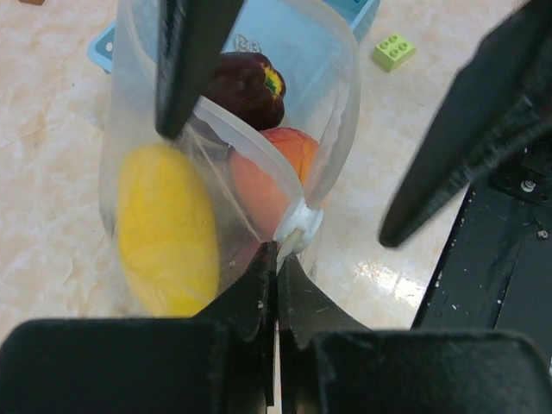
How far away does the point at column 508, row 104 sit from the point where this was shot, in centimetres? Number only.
7.9
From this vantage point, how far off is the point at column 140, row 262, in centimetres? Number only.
20.8
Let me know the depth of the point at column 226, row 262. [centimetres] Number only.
20.5
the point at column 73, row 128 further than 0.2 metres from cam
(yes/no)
yes
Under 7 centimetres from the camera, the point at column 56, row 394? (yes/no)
yes
